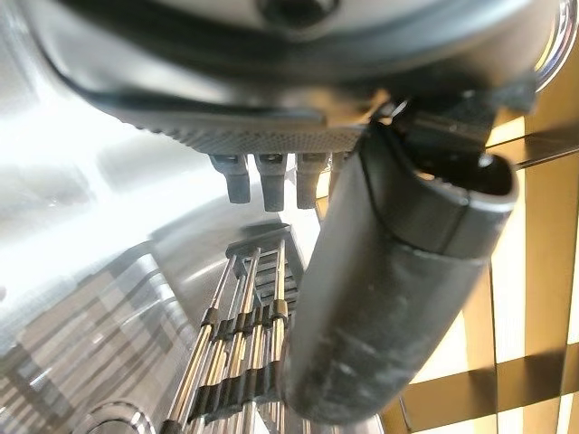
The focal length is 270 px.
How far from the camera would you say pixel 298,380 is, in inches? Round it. 3 inches
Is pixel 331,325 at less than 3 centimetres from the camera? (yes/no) no
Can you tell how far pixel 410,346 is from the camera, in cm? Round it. 6 centimetres
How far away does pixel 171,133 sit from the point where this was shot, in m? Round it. 0.07 metres
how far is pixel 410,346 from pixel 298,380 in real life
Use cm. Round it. 4 centimetres
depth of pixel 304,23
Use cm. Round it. 4 centimetres
